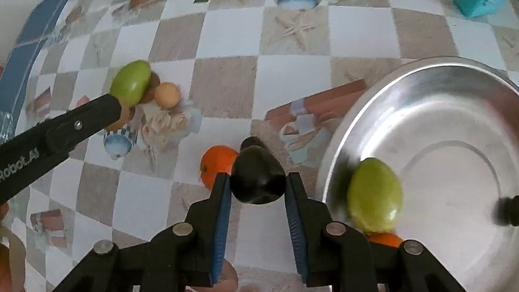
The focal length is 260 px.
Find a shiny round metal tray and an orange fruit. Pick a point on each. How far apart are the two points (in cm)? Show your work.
Shiny round metal tray: at (464, 142), depth ≈ 16.5 cm
Orange fruit: at (219, 158), depth ≈ 18.3 cm
Difference across the image ≈ 20.0 cm
Depth difference = 18.3 - 16.5 = 1.8 cm
Straight-line distance = √(difference across the image² + depth difference²) = √(20.0² + 1.8²) = 20.1 cm
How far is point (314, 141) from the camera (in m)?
0.20
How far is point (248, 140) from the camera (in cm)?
19.4
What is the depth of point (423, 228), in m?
0.15
